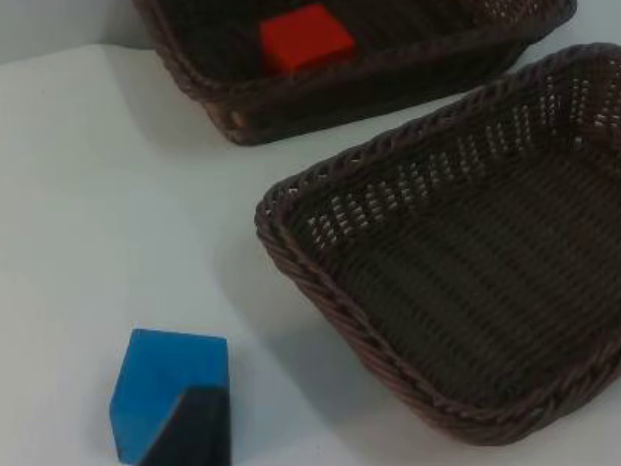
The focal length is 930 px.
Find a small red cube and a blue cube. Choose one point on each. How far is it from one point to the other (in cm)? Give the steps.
Small red cube: at (300, 38), depth ≈ 63.3 cm
Blue cube: at (165, 364), depth ≈ 45.5 cm
Offset across the image ≈ 20.2 cm
Depth offset = 63.3 - 45.5 = 17.8 cm
Distance = sqrt(offset across the image^2 + depth offset^2) = sqrt(20.2^2 + 17.8^2) = 26.9 cm
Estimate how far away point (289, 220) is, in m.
0.523
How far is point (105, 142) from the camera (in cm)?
65.5
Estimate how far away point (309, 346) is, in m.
0.525
